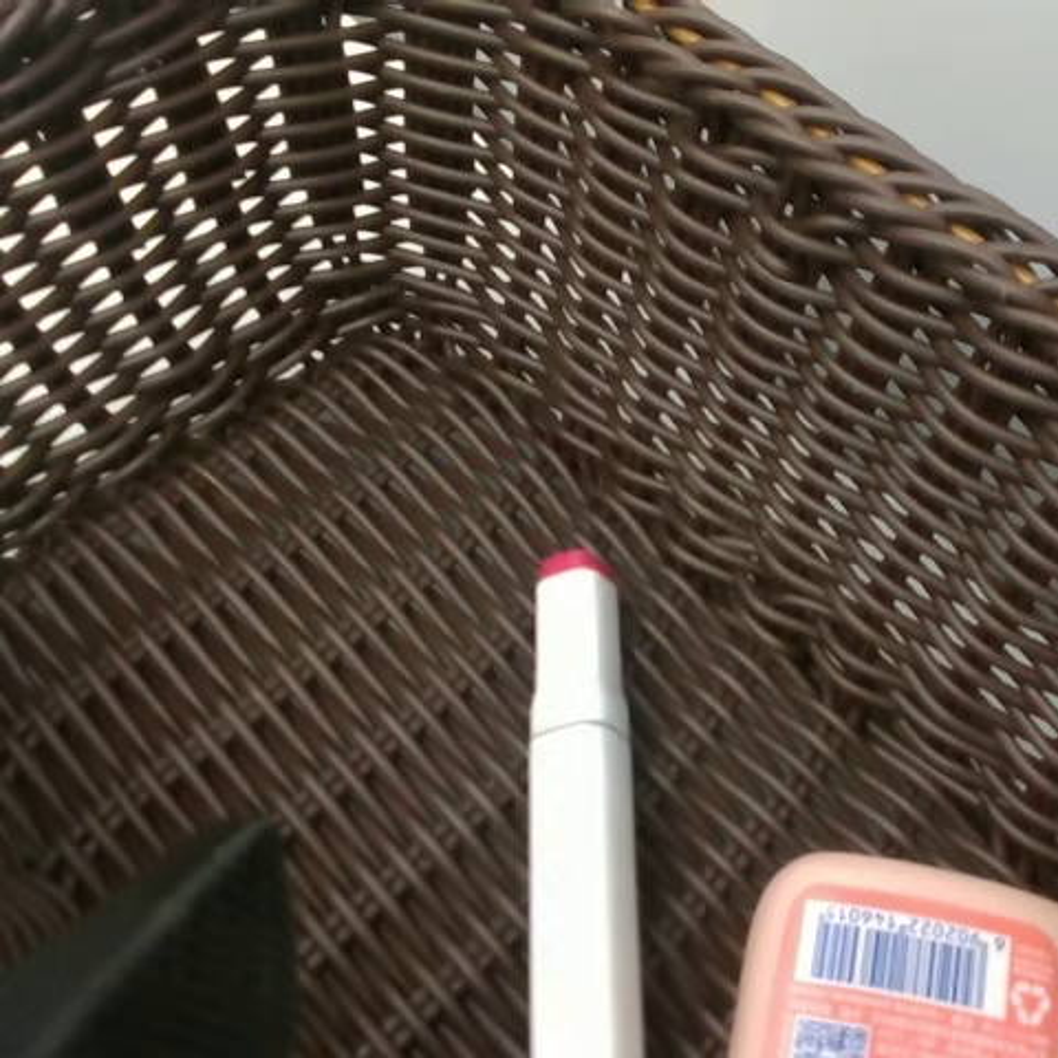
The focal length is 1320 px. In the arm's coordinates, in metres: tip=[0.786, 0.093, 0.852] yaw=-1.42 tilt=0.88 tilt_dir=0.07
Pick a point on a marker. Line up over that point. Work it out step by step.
Marker: pixel (585, 818)
Where the gripper would land: (668, 1051)
Offset right in the picture ~ -0.015 m
Offset up in the picture ~ 0.035 m
Picture right, in the arm's axes = (cos(yaw), sin(yaw)) = (cos(-1.42), sin(-1.42)) = (0.150, -0.989)
Picture up, in the arm's axes = (-sin(yaw), cos(yaw)) = (0.989, 0.150)
Move = offset right * picture right + offset up * picture up = -0.015 * (0.150, -0.989) + 0.035 * (0.989, 0.150) = (0.032, 0.020) m
New position = tip + move = (0.786, 0.093) + (0.032, 0.020) = (0.818, 0.113) m
Distance to move = sqrt(0.032**2 + 0.020**2) = 0.038 m
Lined up before the move (within 0.02 m)? 0.038 >= 0.02, so no
